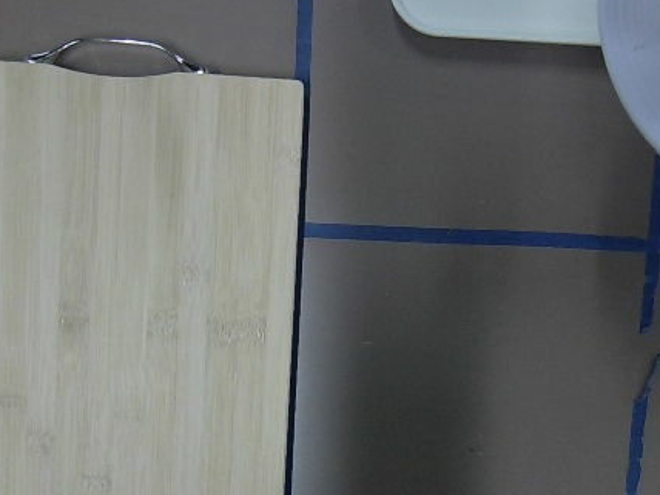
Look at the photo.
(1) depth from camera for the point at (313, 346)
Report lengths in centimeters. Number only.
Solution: 47.7
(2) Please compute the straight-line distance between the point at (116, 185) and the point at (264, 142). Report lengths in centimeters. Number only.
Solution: 9.7
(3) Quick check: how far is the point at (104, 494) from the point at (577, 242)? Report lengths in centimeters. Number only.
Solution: 35.4
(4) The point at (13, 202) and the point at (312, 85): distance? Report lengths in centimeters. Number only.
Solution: 20.3
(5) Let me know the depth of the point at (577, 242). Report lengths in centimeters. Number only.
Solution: 47.0
